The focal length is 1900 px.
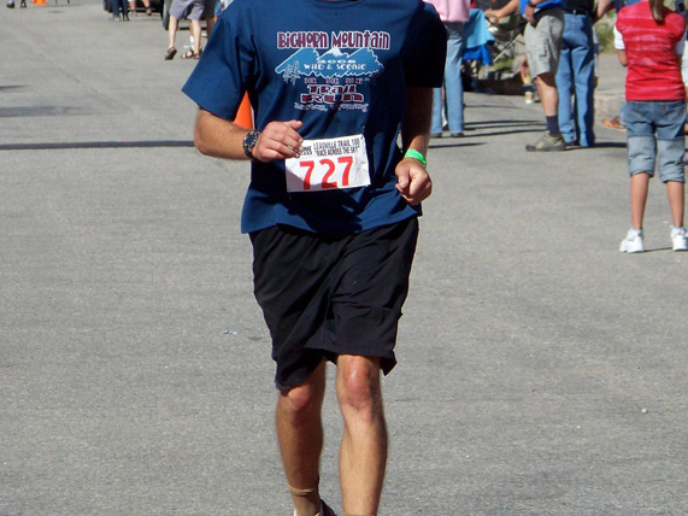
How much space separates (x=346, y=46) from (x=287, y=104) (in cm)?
22

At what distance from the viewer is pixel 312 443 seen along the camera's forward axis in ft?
17.1

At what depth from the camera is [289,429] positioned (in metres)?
5.21

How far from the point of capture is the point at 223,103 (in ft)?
16.8

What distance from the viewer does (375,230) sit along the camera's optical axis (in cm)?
510

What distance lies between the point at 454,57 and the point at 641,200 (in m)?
6.08

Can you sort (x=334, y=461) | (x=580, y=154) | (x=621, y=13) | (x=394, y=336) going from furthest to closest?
(x=580, y=154), (x=621, y=13), (x=334, y=461), (x=394, y=336)

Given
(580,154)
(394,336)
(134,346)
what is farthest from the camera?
(580,154)

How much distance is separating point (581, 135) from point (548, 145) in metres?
0.40

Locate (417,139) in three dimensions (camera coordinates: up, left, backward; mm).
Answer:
(322, -199, -5154)

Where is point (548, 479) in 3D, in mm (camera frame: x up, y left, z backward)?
(-775, -718, -6683)

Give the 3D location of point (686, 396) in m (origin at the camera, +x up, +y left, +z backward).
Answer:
(-0.58, -1.43, -7.96)

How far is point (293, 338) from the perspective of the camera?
16.8 ft

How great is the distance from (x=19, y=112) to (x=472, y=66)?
542 centimetres

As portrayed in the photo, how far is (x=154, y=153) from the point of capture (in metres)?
16.8

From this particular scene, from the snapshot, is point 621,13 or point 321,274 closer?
point 321,274

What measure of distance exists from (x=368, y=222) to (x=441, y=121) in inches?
494

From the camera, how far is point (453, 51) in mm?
17173

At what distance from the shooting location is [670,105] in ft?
37.9

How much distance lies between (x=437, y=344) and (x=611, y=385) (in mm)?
1156

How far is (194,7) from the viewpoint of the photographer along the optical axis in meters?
27.2

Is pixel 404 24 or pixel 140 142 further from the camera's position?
pixel 140 142
